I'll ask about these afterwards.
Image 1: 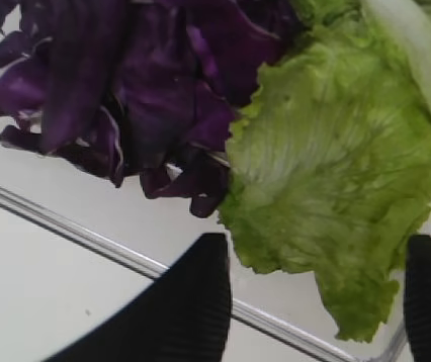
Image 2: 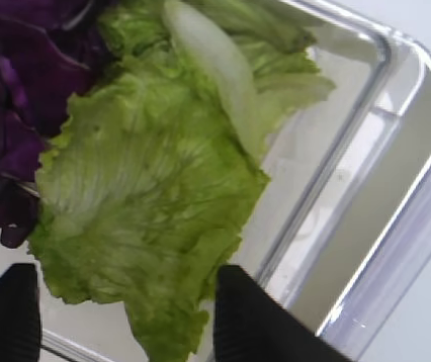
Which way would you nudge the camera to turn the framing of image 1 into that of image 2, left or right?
right
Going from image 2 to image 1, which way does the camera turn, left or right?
left
